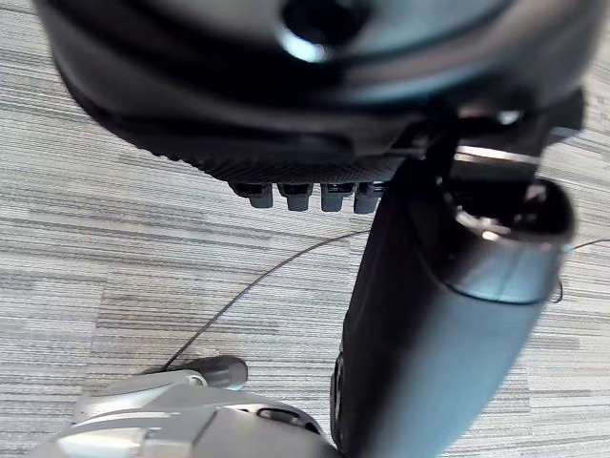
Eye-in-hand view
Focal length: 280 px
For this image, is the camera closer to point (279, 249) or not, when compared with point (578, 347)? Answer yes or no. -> yes
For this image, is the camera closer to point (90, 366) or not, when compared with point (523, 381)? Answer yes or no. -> yes
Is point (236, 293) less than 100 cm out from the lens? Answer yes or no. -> yes
